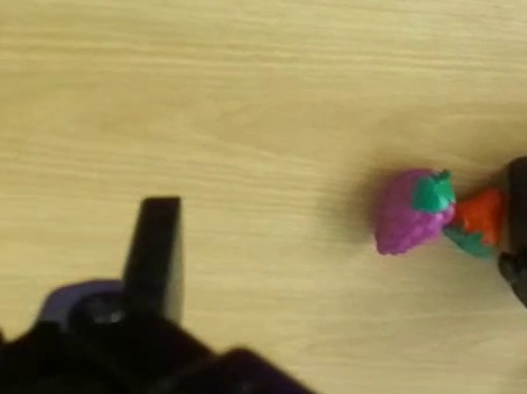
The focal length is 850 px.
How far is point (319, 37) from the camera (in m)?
0.549
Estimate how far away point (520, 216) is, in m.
0.624
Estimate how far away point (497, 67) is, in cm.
58.6
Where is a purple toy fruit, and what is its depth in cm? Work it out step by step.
Position in the image: (418, 201)
Opposite edges: (376, 211), (454, 211)
Size in the image = 454 - 376 = 78 px
Physical size ≈ 5.6 cm
Distance from the camera = focal length · physical size / size in the image = 850 · 5.6 / 78 = 61.0 cm
